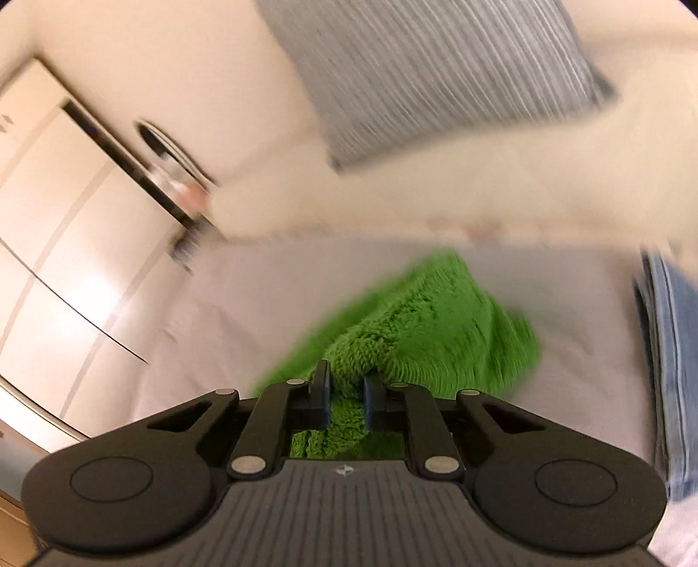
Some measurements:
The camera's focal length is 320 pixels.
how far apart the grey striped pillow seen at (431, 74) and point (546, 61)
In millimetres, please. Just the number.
126

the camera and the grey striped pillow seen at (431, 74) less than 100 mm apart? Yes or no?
No

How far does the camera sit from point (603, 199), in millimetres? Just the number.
237

